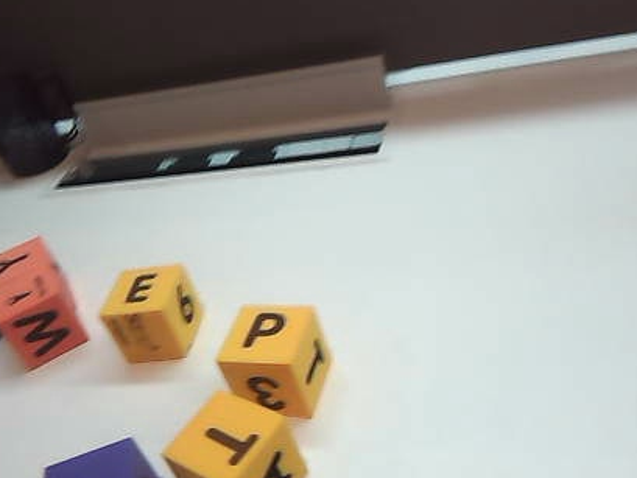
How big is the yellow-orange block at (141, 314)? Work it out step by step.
True span ≈ 7.6 cm
Endpoints: (102, 319), (202, 308)
Span in the image = √((202 − 102)² + (319 − 308)²) = 101 px
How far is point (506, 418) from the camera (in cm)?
40.1
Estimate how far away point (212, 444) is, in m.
0.38
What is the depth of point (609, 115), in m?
0.61
